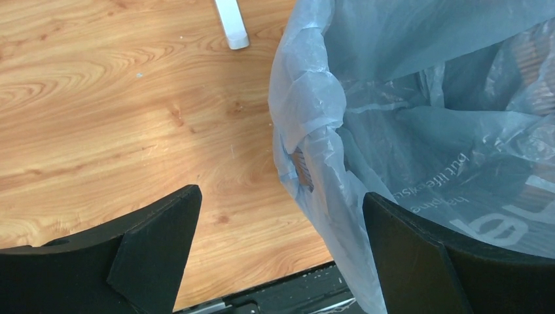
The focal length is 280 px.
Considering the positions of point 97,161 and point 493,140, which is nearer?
point 493,140

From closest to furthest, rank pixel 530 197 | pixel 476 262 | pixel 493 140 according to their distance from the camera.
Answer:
1. pixel 476 262
2. pixel 530 197
3. pixel 493 140

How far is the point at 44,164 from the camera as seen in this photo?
39.9cm

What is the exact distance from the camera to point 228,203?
433 mm

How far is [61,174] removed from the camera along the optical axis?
0.402 meters

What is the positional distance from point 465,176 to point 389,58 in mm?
162

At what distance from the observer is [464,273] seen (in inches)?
2.60

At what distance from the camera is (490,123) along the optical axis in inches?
11.28

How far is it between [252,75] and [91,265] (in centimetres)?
39.7

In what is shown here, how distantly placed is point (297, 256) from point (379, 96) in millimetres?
272

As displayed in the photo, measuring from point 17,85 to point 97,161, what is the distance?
0.148m

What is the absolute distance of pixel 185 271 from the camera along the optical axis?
0.428 meters

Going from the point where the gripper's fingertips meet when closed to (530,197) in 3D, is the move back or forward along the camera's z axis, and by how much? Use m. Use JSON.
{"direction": "forward", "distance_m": 0.093}

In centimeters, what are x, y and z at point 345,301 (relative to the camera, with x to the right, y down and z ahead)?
(10.2, 23.2, 45.9)

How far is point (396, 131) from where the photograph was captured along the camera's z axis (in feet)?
1.234

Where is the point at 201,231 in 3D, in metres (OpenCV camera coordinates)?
(-0.123, 0.109, 0.429)

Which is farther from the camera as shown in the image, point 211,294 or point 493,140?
point 211,294

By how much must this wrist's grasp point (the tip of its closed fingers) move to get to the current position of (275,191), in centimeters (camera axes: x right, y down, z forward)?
(-1.0, 3.2, 29.3)

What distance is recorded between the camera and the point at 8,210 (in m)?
0.395

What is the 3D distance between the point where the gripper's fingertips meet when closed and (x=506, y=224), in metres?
0.209

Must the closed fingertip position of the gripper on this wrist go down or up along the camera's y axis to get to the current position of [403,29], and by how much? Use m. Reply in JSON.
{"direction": "up", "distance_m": 0.157}

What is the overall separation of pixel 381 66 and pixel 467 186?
174mm

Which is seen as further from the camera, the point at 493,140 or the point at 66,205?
the point at 66,205

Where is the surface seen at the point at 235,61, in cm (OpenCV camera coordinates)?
(-7.1, -15.0, 42.8)

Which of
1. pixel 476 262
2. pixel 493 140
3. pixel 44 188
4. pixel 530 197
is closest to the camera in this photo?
pixel 476 262

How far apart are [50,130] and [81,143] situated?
4.5cm

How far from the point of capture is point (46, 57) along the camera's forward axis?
394mm
